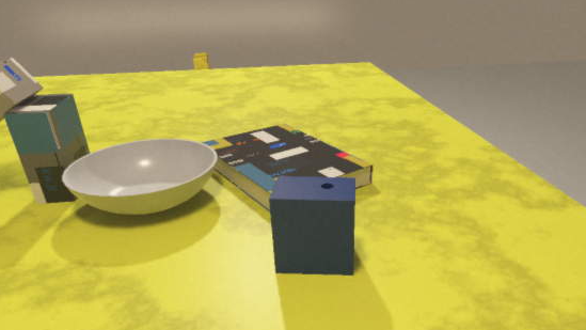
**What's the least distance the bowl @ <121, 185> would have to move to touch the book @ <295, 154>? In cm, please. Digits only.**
1.7

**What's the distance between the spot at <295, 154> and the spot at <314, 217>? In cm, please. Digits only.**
21.9

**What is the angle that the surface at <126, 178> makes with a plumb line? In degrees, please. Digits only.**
57

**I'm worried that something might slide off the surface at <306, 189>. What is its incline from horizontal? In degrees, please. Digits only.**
0

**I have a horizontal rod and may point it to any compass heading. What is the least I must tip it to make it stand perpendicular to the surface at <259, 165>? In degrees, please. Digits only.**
90

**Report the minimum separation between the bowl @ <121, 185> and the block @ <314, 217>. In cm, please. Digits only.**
11.0

